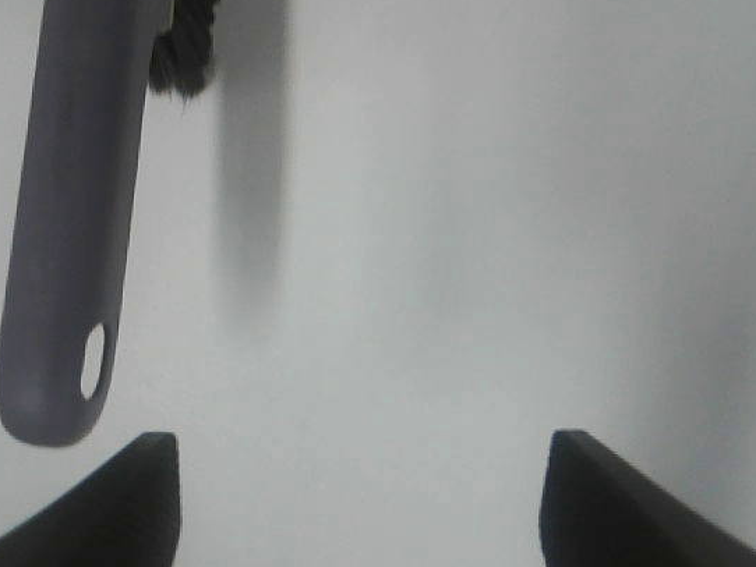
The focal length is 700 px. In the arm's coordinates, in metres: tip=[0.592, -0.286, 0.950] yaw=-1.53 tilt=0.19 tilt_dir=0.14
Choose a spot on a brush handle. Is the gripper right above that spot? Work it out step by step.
Brush handle: at (99, 32)
Going straight down, the gripper lands at: (360, 288)
Gap right in the picture ≈ -0.074 m
Gap up in the picture ≈ 0.091 m
Picture right, in the arm's axes = (cos(yaw), sin(yaw)) = (cos(-1.53), sin(-1.53)) = (0.041, -0.999)
Picture up, in the arm's axes = (-sin(yaw), cos(yaw)) = (0.999, 0.041)
Move = gap right × picture right + gap up × picture up = -0.074 × (0.041, -0.999) + 0.091 × (0.999, 0.041) = (0.088, 0.078) m
New position = tip + move = (0.592, -0.286) + (0.088, 0.078) = (0.680, -0.208) m
Length of the move = √(0.088² + 0.078²) = 0.118 m
Lined up (within 0.02 m)? 0.118 ≥ 0.02, so no
